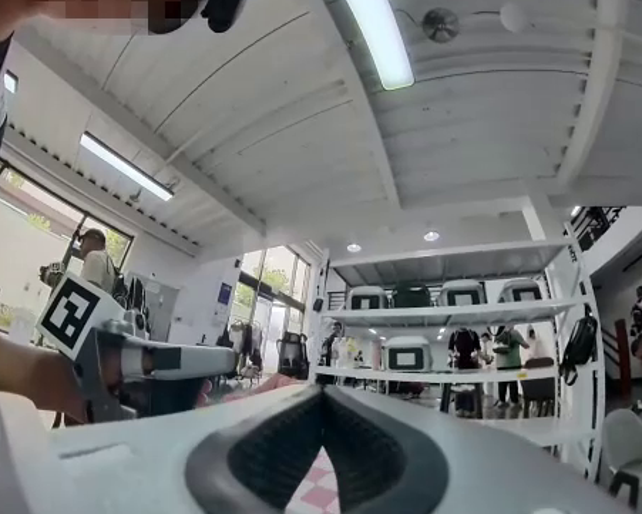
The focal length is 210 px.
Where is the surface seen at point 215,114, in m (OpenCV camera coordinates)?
(-0.973, -1.348, 1.732)

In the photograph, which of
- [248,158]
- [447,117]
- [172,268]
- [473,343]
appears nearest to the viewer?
[447,117]

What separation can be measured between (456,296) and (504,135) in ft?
5.241

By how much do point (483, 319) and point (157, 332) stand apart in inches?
167.87

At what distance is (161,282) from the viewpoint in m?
3.111

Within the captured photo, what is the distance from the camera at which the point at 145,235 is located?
3290 millimetres

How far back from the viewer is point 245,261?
205.83 inches

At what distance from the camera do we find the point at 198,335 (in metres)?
3.805

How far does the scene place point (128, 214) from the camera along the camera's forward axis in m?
2.948

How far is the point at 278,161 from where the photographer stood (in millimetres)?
2221

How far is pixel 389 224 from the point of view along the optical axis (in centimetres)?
253.4

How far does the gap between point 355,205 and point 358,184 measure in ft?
1.217

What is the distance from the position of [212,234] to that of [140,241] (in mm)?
1344

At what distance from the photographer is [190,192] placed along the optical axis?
8.917 ft

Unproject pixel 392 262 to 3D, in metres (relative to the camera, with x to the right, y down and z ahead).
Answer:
(0.572, 0.040, 1.678)

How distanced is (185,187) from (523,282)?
12.477 ft

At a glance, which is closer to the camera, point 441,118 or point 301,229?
point 441,118

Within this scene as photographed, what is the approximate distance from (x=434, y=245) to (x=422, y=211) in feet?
15.255

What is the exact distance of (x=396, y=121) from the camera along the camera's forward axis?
1.682 m

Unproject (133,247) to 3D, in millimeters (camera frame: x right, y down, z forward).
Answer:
(-3232, -246, 3039)

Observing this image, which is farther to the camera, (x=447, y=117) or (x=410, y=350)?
(x=447, y=117)

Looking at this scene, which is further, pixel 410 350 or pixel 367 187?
pixel 367 187

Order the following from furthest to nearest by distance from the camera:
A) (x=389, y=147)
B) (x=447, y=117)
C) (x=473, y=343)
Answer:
1. (x=473, y=343)
2. (x=389, y=147)
3. (x=447, y=117)
